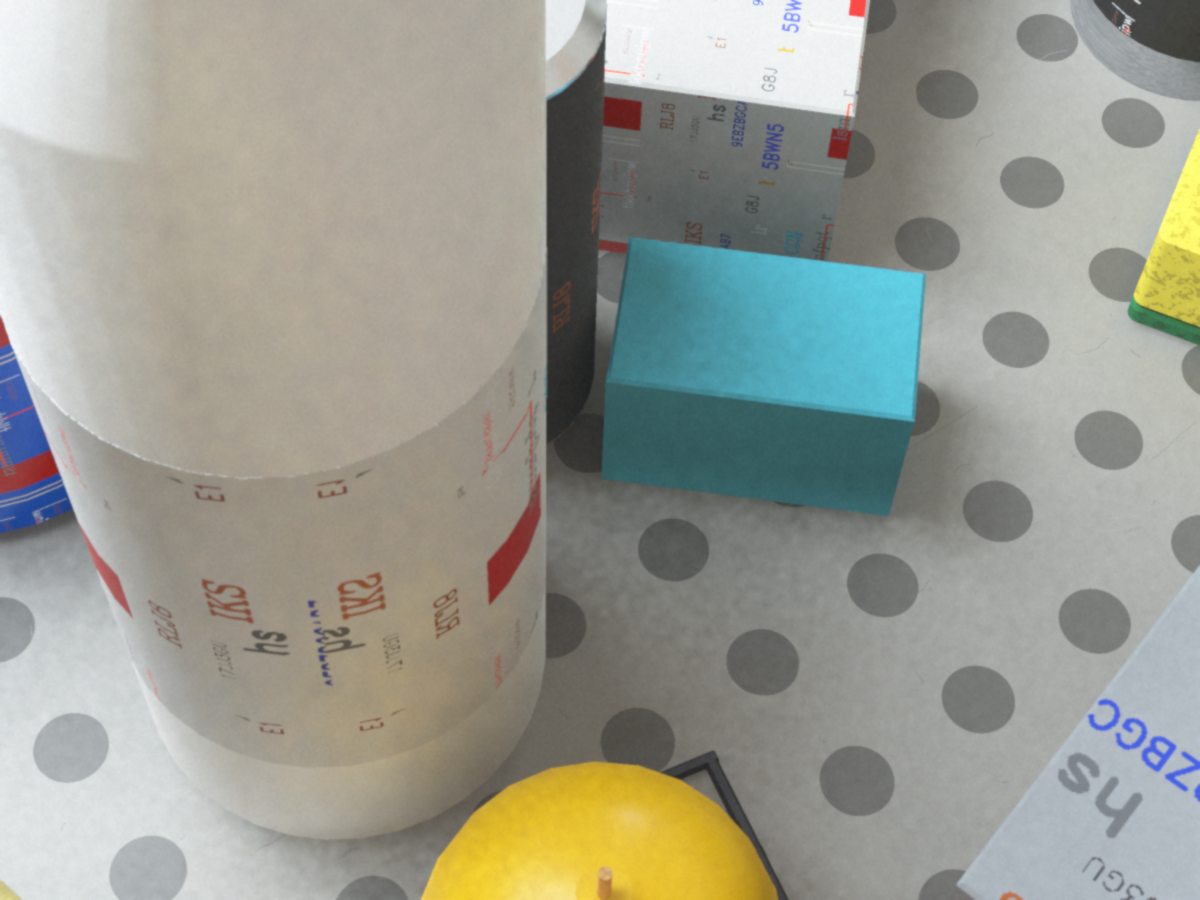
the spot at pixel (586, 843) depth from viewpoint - 0.41 metres
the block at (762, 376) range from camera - 0.48 metres
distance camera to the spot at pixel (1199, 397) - 0.53 metres
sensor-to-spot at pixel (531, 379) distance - 0.37 metres
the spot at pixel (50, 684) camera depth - 0.49 metres
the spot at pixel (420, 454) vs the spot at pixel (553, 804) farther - the spot at pixel (553, 804)
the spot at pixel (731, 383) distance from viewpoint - 0.48 metres
